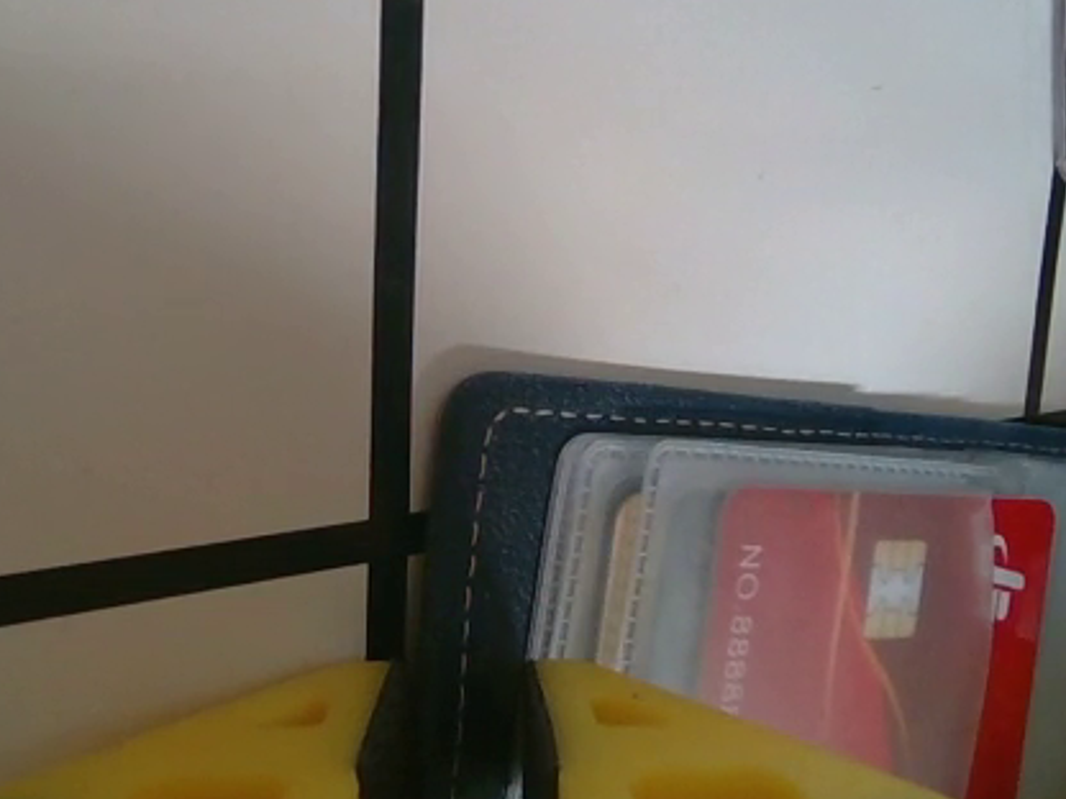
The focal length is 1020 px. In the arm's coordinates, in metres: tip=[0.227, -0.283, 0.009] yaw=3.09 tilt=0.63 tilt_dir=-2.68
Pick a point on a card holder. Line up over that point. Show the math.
Card holder: pixel (511, 477)
Going straight down, the gripper lands at: (461, 705)
Error right in the image ~ 0.003 m
Error up in the image ~ 0.022 m
Image right, in the arm's axes = (cos(yaw), sin(yaw)) = (cos(3.09), sin(3.09)) = (-0.999, 0.052)
Image up, in the arm's axes = (-sin(yaw), cos(yaw)) = (-0.052, -0.999)
Move = error right * image right + error up * image up = 0.003 * (-0.999, 0.052) + 0.022 * (-0.052, -0.999) = (-0.004, -0.022) m
New position = tip + move = (0.227, -0.283) + (-0.004, -0.022) = (0.223, -0.305) m
Length of the move = sqrt((-0.004)**2 + (-0.022)**2) = 0.022 m
Already lined up (within 0.02 m)? 0.022 >= 0.02, so no
